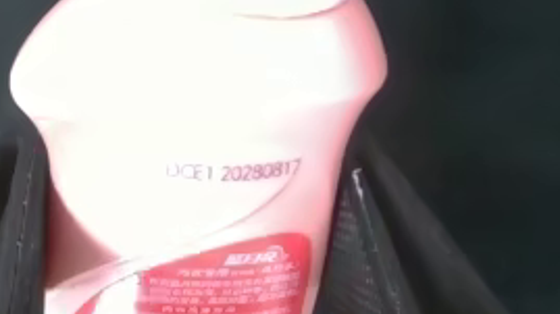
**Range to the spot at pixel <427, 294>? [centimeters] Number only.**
10.5

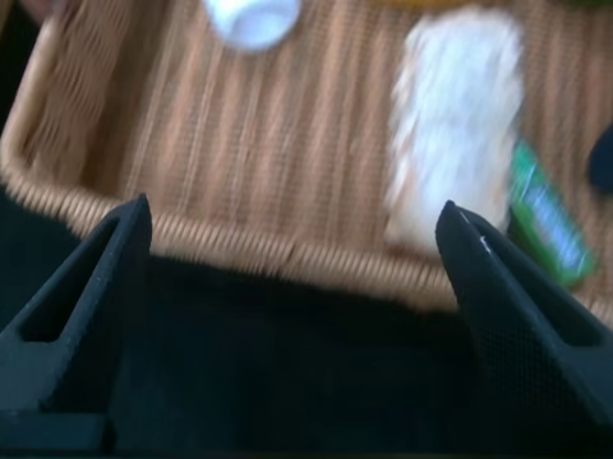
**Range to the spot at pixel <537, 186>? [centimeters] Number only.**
23.3

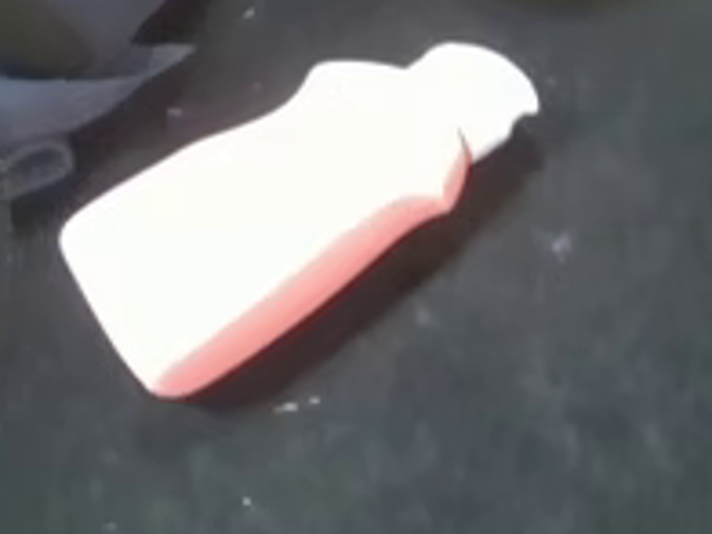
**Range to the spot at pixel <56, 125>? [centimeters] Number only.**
31.5

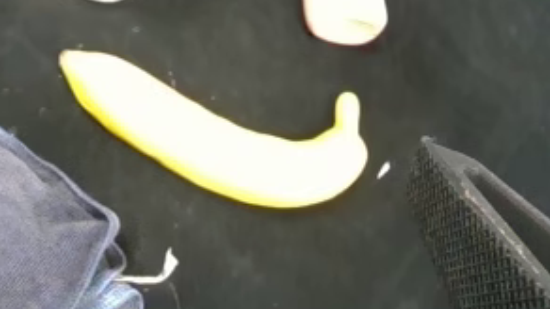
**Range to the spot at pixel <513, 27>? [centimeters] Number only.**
54.2

